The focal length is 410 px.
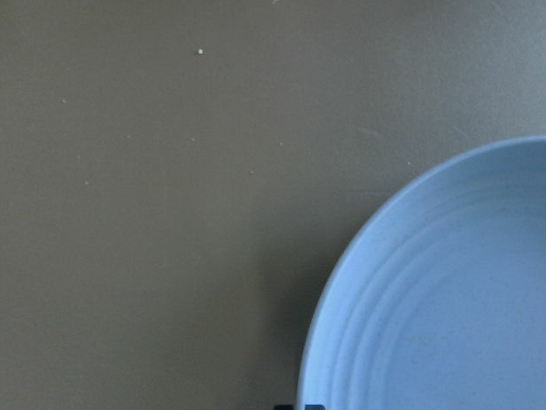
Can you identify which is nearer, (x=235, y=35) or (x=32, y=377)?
(x=32, y=377)

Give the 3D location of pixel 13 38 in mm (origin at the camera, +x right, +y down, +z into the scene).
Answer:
(-108, -69, 169)

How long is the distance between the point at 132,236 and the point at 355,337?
0.10 m

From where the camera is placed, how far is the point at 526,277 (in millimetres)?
183

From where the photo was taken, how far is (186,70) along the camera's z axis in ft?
0.58

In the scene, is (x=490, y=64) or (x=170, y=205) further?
(x=490, y=64)

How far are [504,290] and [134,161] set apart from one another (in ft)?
0.56

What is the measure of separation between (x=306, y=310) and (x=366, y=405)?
0.05 m

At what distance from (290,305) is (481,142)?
0.12 meters

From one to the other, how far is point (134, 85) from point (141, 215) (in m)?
0.06

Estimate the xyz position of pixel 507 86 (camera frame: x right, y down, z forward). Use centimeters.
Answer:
(11.2, -5.7, 19.7)

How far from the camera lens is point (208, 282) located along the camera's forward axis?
170 mm

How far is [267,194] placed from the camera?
177 millimetres

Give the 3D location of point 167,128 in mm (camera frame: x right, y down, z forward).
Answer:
(-45, -33, 174)

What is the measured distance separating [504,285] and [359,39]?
12.9 cm

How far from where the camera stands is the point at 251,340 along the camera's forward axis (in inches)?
6.68

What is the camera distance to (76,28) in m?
0.17

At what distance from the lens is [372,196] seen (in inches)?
7.19

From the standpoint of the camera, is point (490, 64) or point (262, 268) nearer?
point (262, 268)

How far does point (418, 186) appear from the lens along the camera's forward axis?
18.0 centimetres

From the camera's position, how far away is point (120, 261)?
0.545 feet
